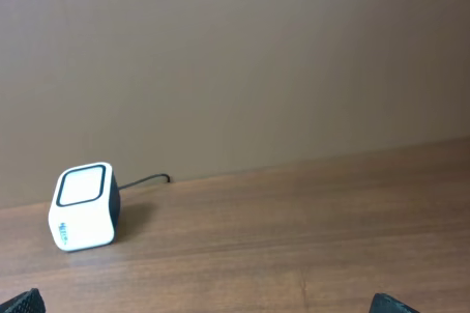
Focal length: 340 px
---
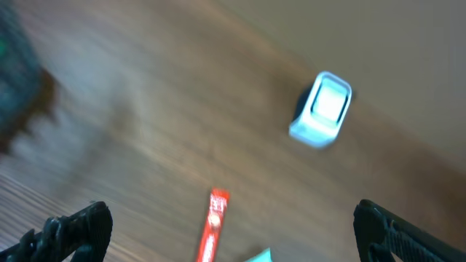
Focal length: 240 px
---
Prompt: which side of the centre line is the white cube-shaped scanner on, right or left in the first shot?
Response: left

